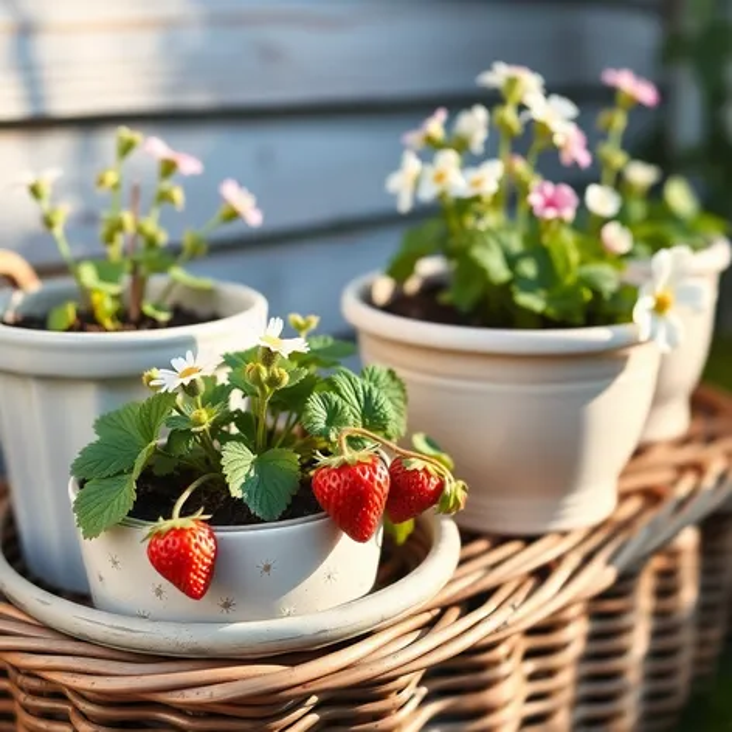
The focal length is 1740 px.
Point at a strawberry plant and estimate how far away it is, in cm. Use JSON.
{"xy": [258, 452], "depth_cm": 80.1}
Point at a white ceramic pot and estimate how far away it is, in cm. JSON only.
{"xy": [520, 411], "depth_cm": 90.2}
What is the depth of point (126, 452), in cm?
79.5
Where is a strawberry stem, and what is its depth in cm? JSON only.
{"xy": [393, 448], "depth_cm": 79.5}
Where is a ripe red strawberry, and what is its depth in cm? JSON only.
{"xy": [354, 493], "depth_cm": 75.5}
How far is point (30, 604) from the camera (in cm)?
80.4
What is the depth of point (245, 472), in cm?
77.7
